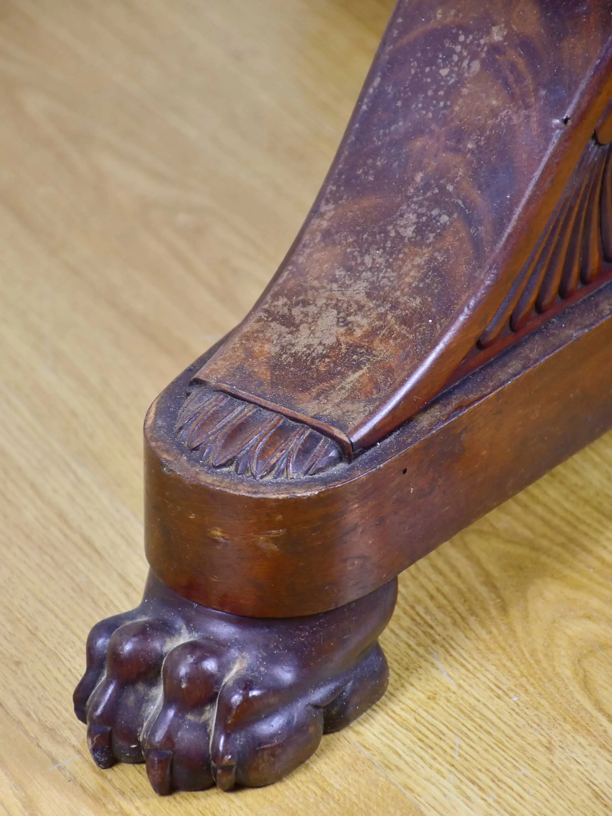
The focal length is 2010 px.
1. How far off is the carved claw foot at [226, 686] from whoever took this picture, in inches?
28.9in.
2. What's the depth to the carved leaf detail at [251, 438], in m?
0.734m.
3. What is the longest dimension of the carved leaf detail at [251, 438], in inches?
2.4in.
